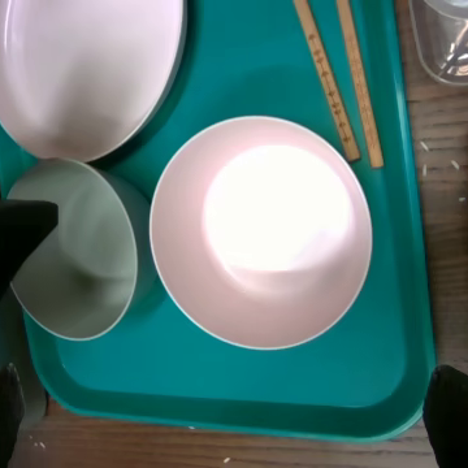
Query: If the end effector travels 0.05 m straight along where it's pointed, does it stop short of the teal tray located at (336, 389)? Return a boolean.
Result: true
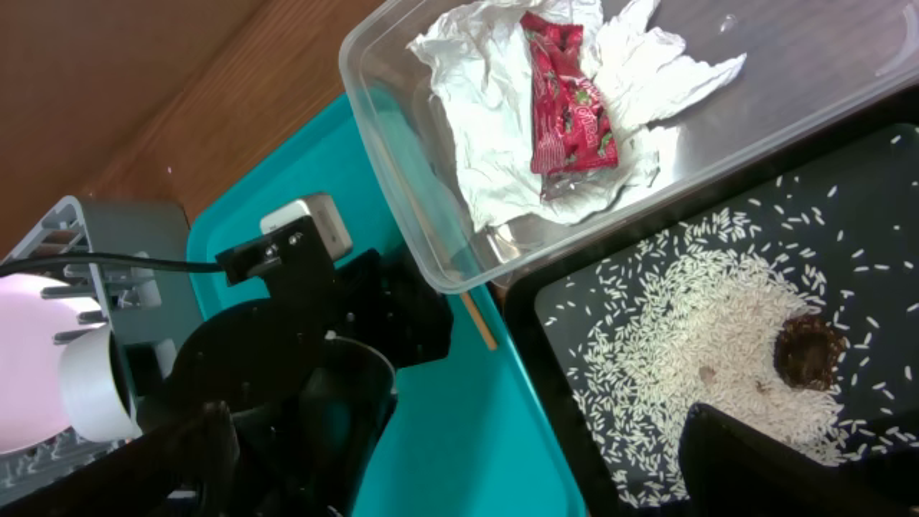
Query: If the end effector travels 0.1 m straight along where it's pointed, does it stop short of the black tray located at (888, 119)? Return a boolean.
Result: true
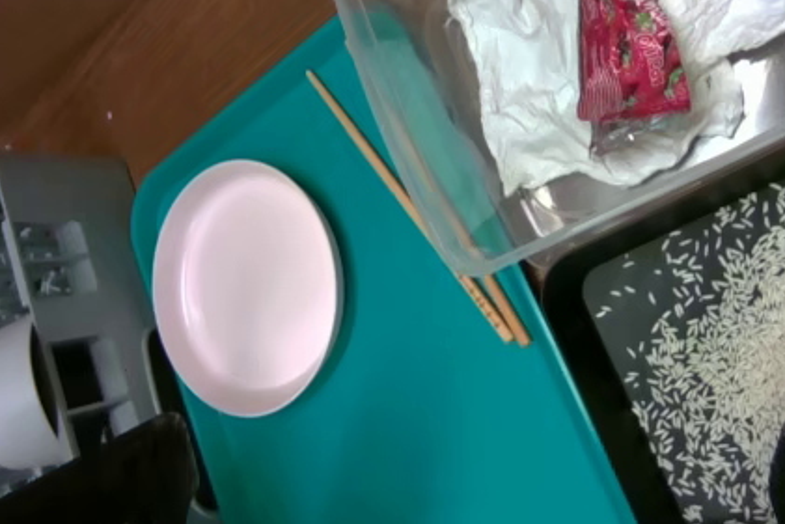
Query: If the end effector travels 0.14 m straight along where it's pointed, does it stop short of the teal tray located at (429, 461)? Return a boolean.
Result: true
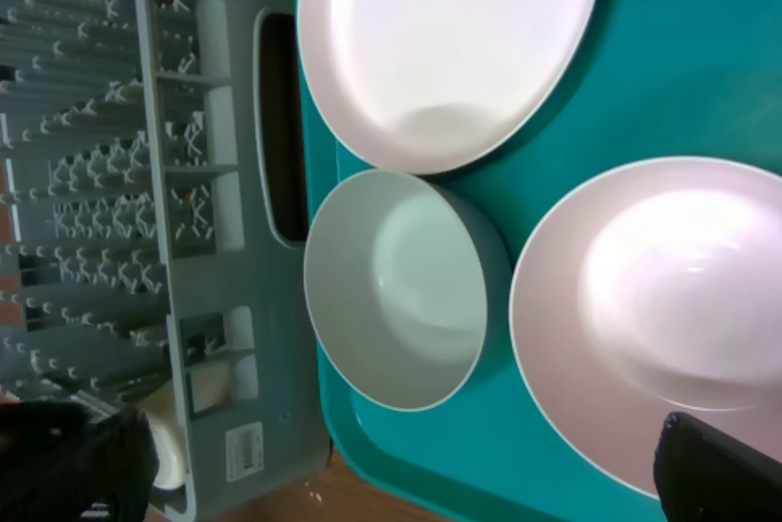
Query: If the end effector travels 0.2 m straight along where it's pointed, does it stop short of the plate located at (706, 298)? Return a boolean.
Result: false
